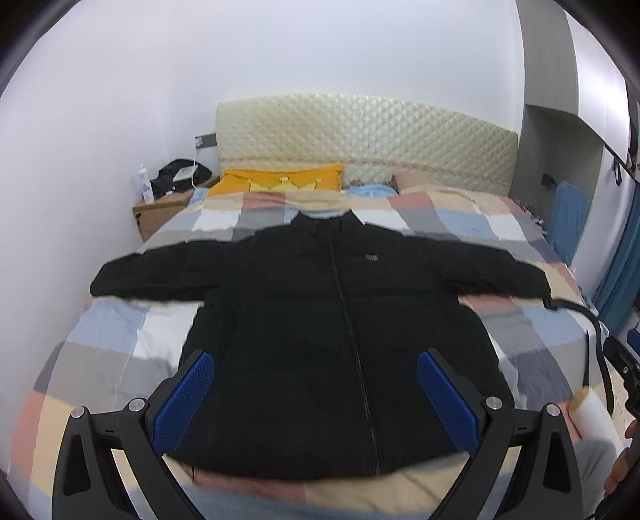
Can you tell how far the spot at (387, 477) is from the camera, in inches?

Roughly 9.8 inches.

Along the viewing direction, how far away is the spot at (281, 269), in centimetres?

Roughly 56.6 centimetres.

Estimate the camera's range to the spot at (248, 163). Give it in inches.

Roughly 47.6 inches.

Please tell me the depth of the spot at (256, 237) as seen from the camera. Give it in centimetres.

Roughly 67.6 centimetres.

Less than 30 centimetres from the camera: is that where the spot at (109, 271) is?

No.

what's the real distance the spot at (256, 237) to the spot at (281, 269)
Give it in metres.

Roughly 0.171 metres.

